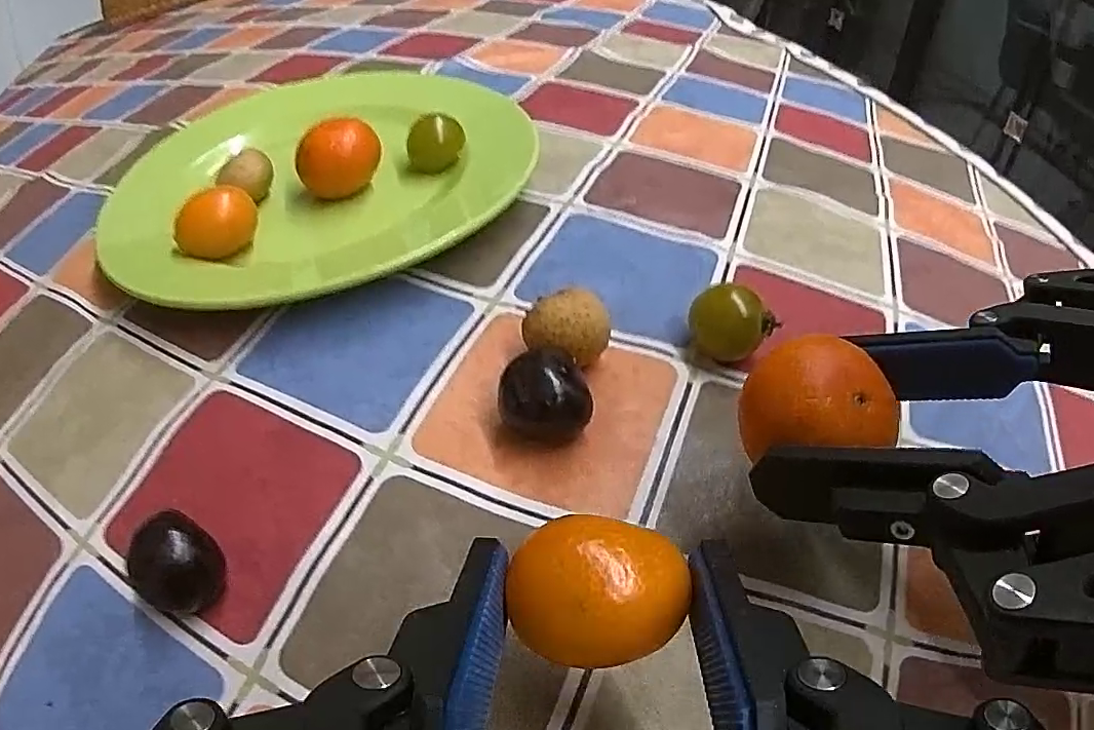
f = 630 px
Straight-line distance, the green plate at pixel <310, 246> to the tangerine at pixel <595, 589>: 201 mm.
From where the picture was taken, the dark plum at pixel <544, 399> is about 177 mm away.
The width across the dark plum at pixel <544, 399> works out to 27 mm.
Of the tangerine at pixel <595, 589> and the green plate, the shallower in depth is the tangerine.
